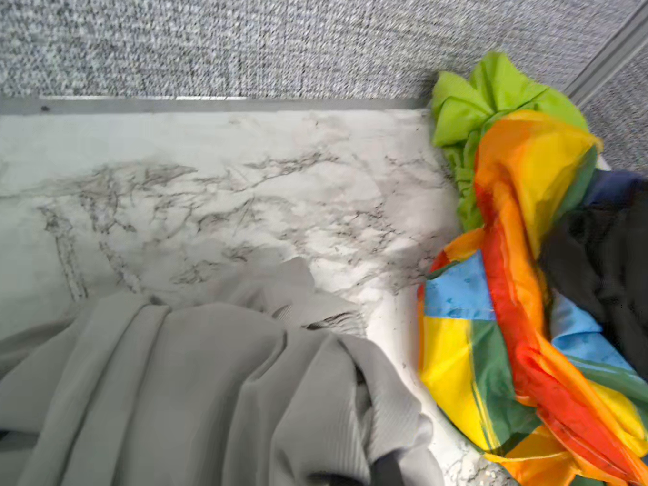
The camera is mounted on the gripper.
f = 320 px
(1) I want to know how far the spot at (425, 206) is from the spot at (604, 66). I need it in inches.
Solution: They're about 20.7 in apart.
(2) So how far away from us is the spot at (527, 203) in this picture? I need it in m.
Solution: It's about 0.275 m away.
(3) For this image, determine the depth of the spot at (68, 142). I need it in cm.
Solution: Looks like 28.9 cm.
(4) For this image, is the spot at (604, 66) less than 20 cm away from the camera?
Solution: No
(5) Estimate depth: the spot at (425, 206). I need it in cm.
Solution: About 35.7 cm.
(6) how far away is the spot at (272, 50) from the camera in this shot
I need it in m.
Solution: 0.362 m from the camera.
